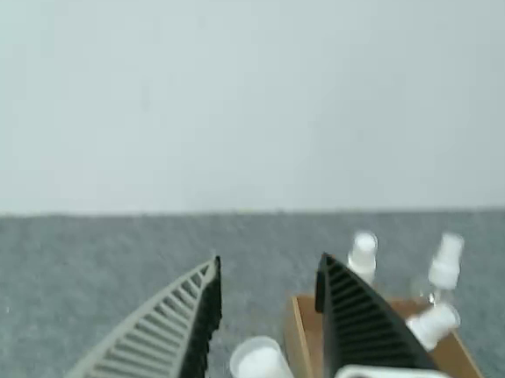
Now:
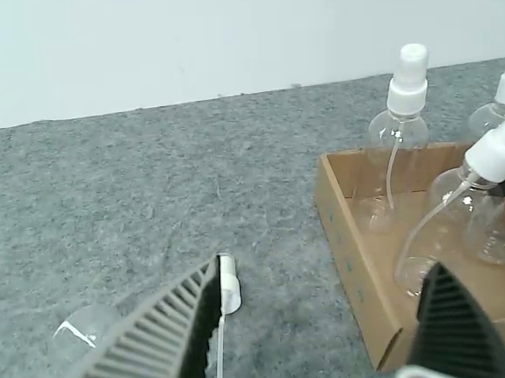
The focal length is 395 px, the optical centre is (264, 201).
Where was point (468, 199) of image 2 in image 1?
hidden
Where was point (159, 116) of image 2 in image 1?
[160, 224]
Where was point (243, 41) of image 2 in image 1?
[242, 174]
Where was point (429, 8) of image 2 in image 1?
[395, 167]
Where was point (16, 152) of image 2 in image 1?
[31, 243]
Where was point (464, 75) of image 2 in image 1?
[420, 221]
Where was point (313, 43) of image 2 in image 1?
[298, 181]
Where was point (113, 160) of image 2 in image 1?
[115, 264]
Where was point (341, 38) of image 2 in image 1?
[322, 180]
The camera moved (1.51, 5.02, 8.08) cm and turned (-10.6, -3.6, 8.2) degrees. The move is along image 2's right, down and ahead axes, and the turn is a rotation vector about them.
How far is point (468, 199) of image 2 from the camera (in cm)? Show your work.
Match in image 1: hidden, so can't triangulate
Depth by eye ~ 22.1 cm
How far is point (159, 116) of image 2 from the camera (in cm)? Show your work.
Match in image 1: (160, 224)
Lens distortion: small
Corrected for the turn = (160, 224) rotated by (10.6, 3.6, -8.2) degrees = (185, 164)
Parallax in y = 164 - 116 = 48 px
Pixels from centre = 164 - 201 = -37 px
Depth = (focal length * move down - pixels from centre * move ahead) / parallax = (395 * 5.02 - (-37) * 8.08) / 48 = (1982.9 - (-298.96)) / 48 = 2281.86 / 48 = 47.5 cm
